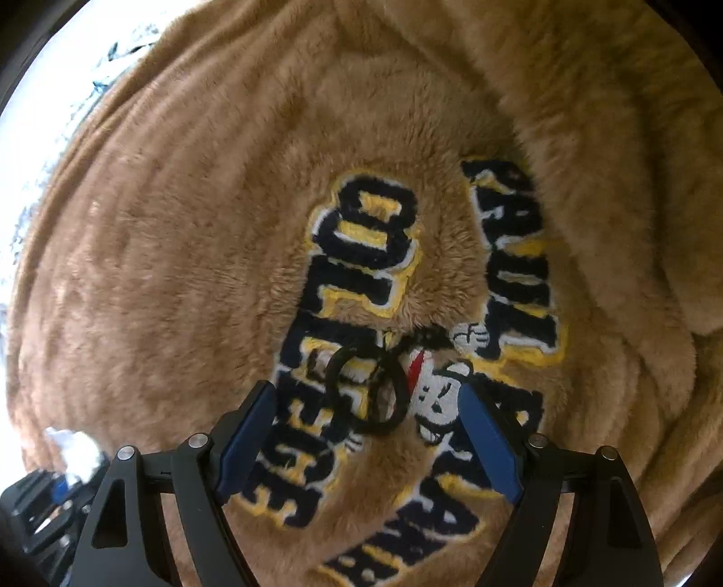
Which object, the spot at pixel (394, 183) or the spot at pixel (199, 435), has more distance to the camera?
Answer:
the spot at pixel (394, 183)
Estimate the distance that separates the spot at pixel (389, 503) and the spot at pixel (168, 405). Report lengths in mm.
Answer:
about 118 mm
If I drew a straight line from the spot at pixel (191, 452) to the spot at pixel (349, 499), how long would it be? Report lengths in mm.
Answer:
about 72 mm
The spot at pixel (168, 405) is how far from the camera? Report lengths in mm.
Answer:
about 112 mm
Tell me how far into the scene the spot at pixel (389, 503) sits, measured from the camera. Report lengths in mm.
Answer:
about 99 mm
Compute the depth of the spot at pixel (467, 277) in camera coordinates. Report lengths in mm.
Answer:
about 103 mm
